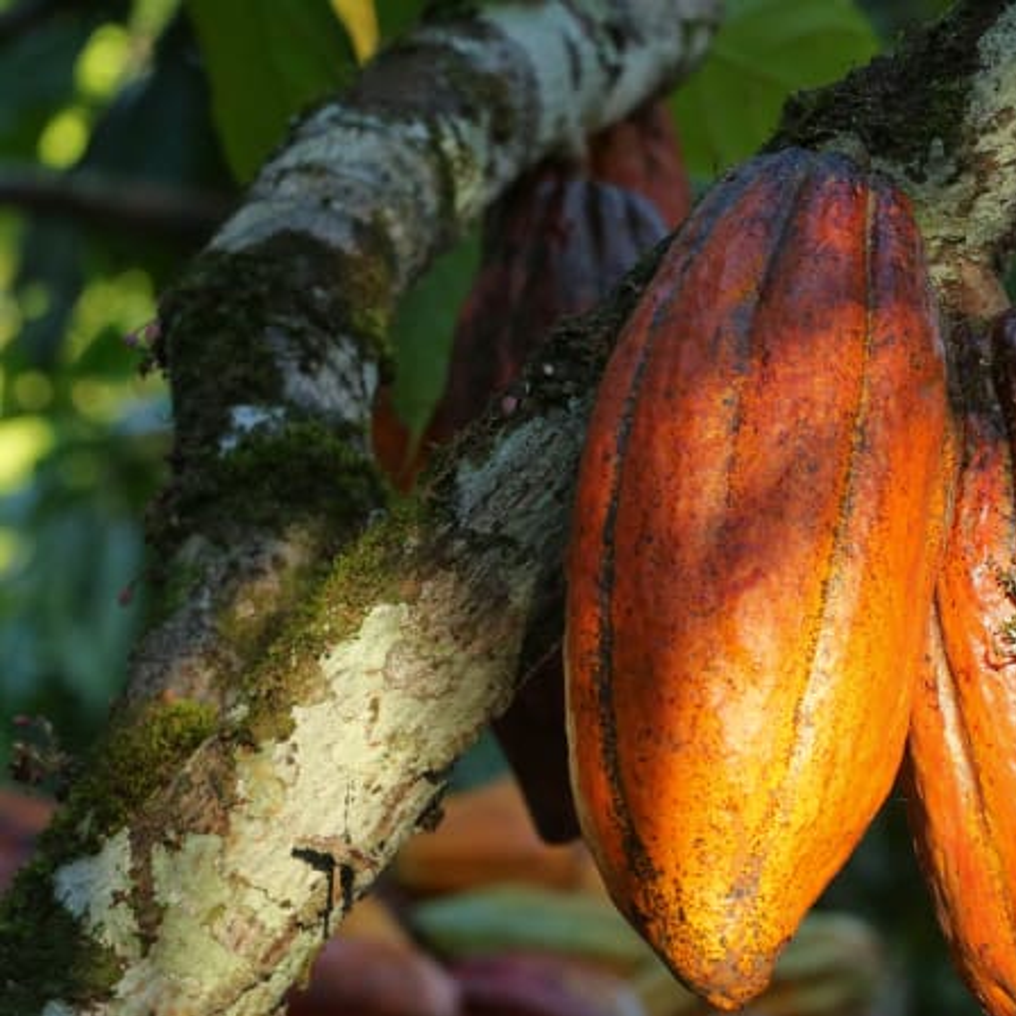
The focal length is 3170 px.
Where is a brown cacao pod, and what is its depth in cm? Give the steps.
Position in the image: (751, 559)
Opposite edges: (697, 987), (813, 157)
Size in pixels = √((813 − 697)² + (987 − 157)²) = 838 px
Real size ≈ 18.0 cm
Depth = focal length × real size ÷ size in pixels = 3170 × 18.0 ÷ 838 = 68.1 cm
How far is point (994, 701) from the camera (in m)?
0.71
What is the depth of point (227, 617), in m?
0.81
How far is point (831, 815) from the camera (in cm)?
68.5
